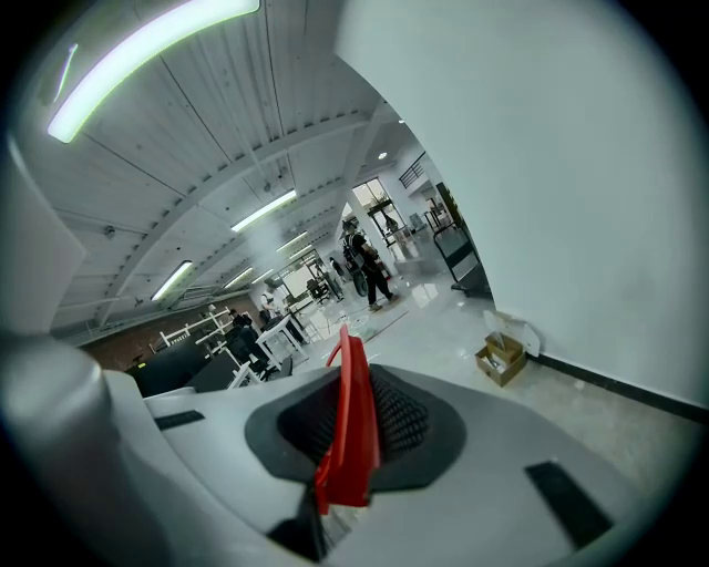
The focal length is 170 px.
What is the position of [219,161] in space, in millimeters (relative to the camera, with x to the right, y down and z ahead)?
(-1619, -1498, 1391)

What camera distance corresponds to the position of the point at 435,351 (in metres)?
1.447

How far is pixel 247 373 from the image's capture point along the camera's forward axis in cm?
147.2

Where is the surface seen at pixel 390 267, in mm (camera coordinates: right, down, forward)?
(917, -543, 4515)

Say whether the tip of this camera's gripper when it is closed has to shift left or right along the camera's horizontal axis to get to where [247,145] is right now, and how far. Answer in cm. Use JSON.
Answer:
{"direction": "left", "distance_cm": 118.3}

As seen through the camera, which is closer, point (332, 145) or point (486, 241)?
point (486, 241)

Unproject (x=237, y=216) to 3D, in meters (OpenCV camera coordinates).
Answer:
(-2.233, -1.334, 2.654)

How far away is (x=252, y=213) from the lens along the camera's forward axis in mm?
2290

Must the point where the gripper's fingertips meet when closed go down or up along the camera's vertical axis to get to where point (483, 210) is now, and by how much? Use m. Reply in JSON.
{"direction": "up", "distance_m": 0.431}

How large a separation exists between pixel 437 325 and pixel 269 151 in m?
2.900

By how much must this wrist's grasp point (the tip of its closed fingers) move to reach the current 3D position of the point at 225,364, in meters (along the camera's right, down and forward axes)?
(-1.233, 0.679, 1.173)

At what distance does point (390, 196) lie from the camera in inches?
217.64

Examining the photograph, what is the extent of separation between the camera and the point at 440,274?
290.4 cm

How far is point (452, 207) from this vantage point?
12.470 ft

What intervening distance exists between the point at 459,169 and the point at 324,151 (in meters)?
2.770

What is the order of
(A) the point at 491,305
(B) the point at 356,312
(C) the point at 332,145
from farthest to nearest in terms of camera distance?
(B) the point at 356,312
(C) the point at 332,145
(A) the point at 491,305

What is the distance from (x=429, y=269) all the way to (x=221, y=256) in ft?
15.318

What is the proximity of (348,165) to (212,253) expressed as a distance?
363.5cm

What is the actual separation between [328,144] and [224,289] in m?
5.072

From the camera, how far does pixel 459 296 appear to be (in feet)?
6.485

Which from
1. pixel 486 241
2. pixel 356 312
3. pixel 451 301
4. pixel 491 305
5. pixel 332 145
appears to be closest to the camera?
pixel 486 241

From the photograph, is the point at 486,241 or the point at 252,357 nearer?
the point at 486,241

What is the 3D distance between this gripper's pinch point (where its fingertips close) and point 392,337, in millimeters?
2089

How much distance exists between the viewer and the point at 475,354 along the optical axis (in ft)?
3.250

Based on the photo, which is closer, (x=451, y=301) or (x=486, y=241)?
(x=486, y=241)

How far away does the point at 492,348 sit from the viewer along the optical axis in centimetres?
91.2

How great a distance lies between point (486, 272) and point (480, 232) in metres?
0.263
